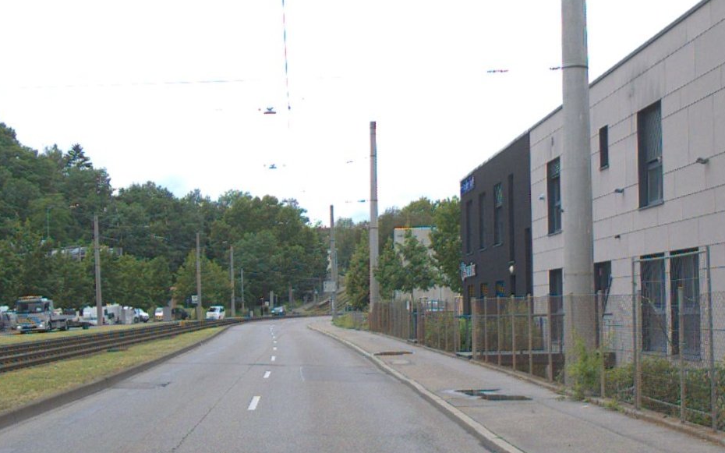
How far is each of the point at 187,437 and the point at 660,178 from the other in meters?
18.4

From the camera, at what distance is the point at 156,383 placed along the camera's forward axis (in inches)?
1010

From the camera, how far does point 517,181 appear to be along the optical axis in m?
47.9

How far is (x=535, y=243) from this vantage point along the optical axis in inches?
1760

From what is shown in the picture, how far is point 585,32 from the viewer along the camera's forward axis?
25355mm

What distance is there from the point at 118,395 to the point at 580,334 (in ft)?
26.8

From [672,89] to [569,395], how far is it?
436 inches

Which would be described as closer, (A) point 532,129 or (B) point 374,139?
(A) point 532,129

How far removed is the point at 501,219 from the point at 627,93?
2086 centimetres

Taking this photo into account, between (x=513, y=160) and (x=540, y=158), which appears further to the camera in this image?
(x=513, y=160)

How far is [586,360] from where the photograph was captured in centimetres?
2019

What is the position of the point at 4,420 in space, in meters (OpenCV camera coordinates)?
(-4.54, 2.34, 15.74)

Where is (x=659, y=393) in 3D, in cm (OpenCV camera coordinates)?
(464, 248, 1964)

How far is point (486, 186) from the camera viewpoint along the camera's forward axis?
5493 centimetres

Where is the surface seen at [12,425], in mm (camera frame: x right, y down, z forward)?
(-4556, 2467, 16191)

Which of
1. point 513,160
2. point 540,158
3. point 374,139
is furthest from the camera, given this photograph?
point 374,139

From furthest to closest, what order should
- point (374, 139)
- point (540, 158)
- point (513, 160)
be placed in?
1. point (374, 139)
2. point (513, 160)
3. point (540, 158)

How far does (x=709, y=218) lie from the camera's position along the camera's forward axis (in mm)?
26635

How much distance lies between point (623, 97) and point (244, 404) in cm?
1660

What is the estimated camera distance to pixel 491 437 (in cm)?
1530

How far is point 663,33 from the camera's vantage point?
29.6 metres

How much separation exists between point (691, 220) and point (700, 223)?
1.91 feet
